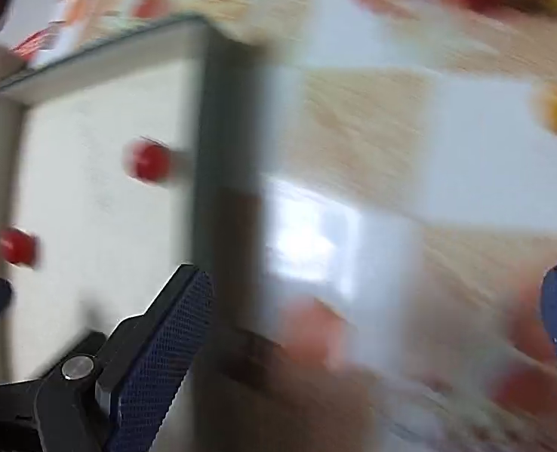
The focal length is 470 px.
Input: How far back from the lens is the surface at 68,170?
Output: 28 cm
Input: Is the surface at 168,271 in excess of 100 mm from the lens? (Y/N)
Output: Y
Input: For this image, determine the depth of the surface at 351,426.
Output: 18 cm
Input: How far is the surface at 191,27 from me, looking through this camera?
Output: 21 cm
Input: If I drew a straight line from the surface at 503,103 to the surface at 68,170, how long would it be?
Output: 25 cm
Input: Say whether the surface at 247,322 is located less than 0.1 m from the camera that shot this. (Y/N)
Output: N
